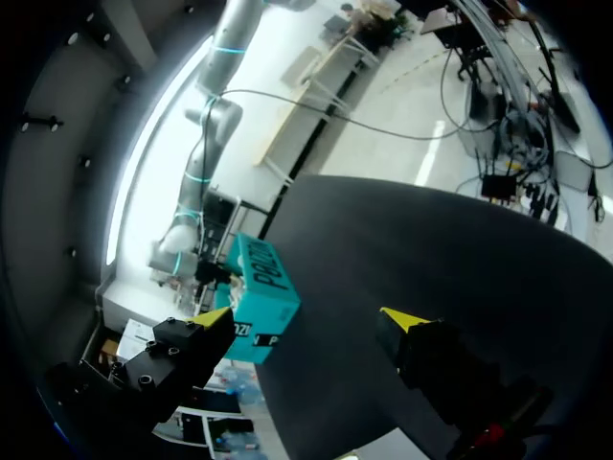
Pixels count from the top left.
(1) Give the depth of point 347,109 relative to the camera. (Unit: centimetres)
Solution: 267.0 centimetres
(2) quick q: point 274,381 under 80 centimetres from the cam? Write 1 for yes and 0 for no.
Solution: 1
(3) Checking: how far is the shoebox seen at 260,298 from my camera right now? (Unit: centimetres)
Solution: 46.9 centimetres
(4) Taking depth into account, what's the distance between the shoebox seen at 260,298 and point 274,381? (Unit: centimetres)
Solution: 27.6 centimetres
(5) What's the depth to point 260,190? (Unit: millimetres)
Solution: 3079 millimetres
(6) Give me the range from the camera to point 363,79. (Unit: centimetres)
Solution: 266.3 centimetres
